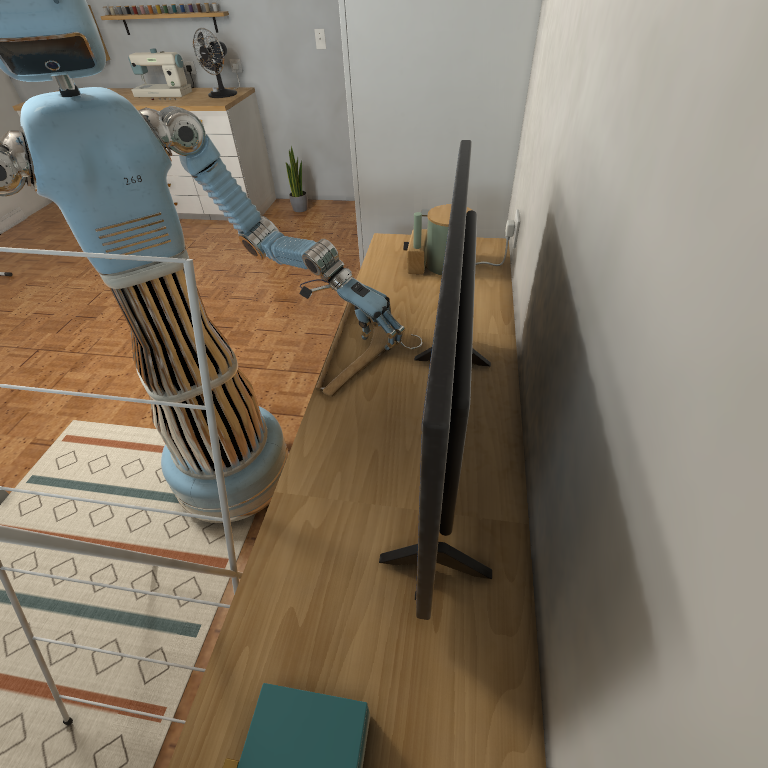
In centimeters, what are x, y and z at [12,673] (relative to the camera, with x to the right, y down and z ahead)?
(-117.4, 91.5, 142.9)

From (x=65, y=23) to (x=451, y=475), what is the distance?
1.016 meters

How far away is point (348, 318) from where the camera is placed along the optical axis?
1.280 meters

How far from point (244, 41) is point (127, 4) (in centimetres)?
86.7

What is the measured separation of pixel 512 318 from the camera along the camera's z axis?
1.251m

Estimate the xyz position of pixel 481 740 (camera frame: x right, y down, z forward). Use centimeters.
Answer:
(12.8, 46.8, 59.4)

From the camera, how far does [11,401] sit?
2327 millimetres

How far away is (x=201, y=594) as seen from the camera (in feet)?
5.194

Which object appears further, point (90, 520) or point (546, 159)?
point (90, 520)

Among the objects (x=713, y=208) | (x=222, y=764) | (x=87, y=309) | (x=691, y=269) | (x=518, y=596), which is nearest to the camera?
(x=713, y=208)

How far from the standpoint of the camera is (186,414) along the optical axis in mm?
1435

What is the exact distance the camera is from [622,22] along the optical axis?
0.535m

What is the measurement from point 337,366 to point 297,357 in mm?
1411

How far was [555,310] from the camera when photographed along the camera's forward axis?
0.757m

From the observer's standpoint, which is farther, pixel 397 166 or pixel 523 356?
pixel 397 166

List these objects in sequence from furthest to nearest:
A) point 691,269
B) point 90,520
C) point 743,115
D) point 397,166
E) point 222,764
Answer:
point 90,520
point 397,166
point 222,764
point 691,269
point 743,115

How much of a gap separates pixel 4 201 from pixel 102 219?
12.894 ft

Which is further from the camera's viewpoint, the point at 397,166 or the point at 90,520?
the point at 90,520

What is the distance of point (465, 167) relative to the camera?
763mm

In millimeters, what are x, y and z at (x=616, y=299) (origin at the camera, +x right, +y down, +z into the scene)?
(244, -89, 474)

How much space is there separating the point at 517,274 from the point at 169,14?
3.538m

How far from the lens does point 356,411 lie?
3.355 ft

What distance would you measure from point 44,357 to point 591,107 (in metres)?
2.962
